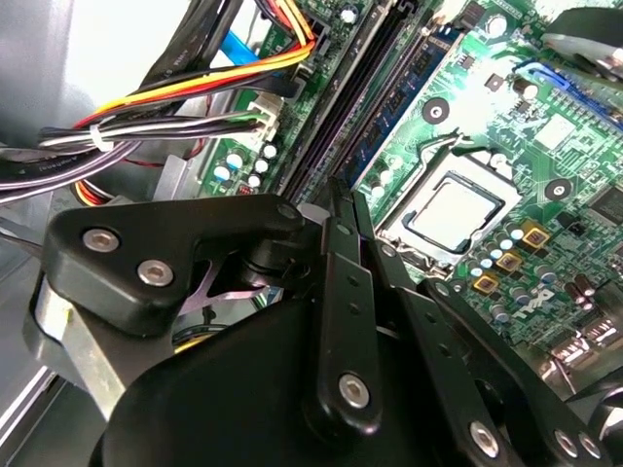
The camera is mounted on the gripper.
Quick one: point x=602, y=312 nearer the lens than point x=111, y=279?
No.

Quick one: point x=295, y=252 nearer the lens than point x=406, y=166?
Yes.

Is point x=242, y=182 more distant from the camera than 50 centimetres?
No.

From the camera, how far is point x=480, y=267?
21.1 centimetres.

